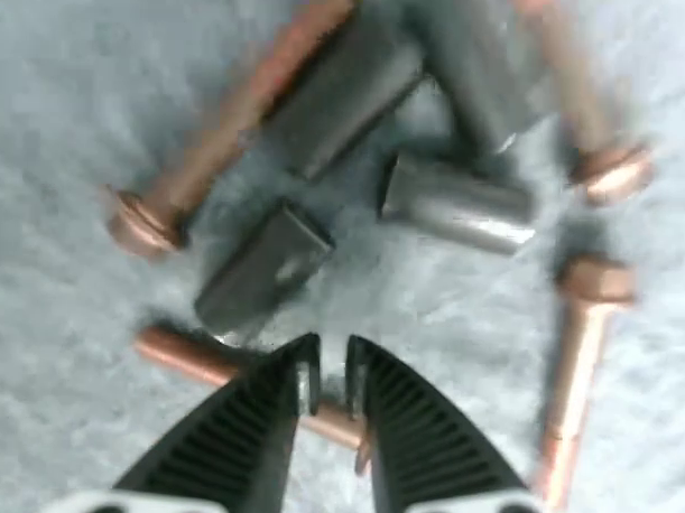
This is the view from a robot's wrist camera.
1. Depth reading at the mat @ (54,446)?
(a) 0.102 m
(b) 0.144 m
b
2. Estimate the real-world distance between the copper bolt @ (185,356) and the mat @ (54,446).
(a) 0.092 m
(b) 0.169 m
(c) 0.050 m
c
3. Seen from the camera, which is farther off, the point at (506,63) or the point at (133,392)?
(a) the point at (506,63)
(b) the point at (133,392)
b
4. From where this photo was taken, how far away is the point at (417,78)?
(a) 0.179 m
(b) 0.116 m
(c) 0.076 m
b
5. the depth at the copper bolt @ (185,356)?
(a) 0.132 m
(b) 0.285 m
a
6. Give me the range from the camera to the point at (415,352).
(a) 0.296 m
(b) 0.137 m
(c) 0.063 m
b
